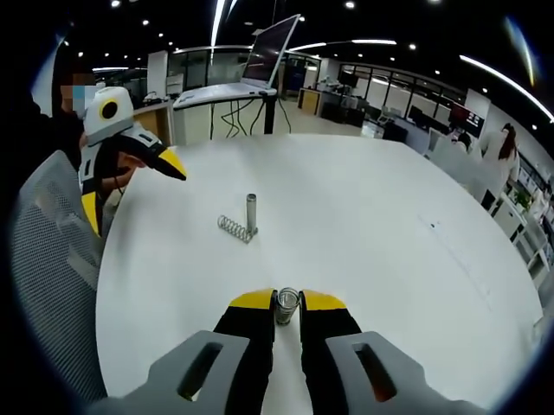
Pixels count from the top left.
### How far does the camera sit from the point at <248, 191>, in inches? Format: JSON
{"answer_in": 12.1}

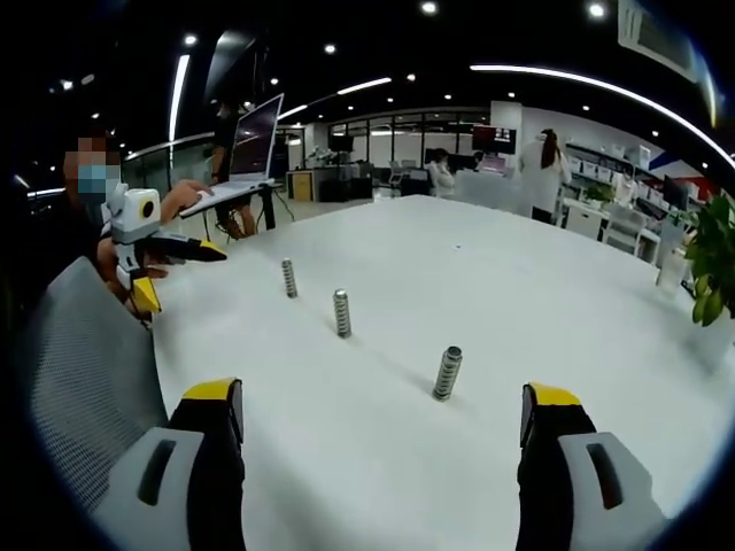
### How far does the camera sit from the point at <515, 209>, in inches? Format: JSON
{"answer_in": 43.5}

